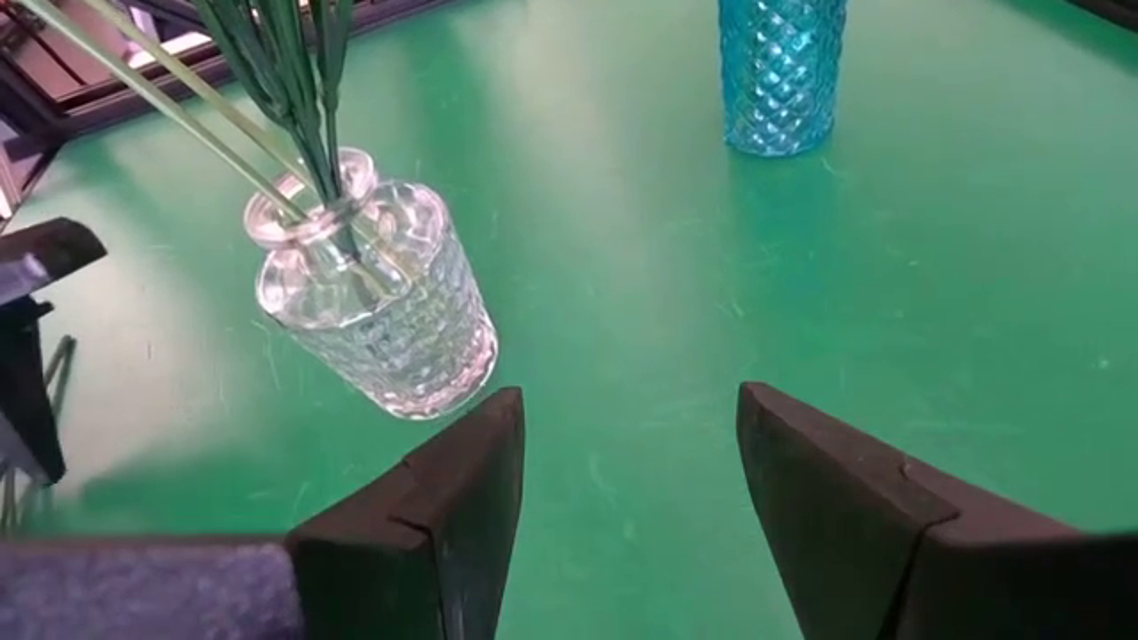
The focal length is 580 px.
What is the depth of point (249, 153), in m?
0.424
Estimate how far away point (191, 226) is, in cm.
38.4
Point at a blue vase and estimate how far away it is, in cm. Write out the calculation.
Pixel: (779, 34)
Opposite edges: (722, 78), (836, 78)
Size in the image = 836 - 722 = 114 px
Actual size ≈ 4.9 cm
Depth = focal length · actual size / size in the image = 580 · 4.9 / 114 = 24.9 cm
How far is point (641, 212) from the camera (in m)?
0.284
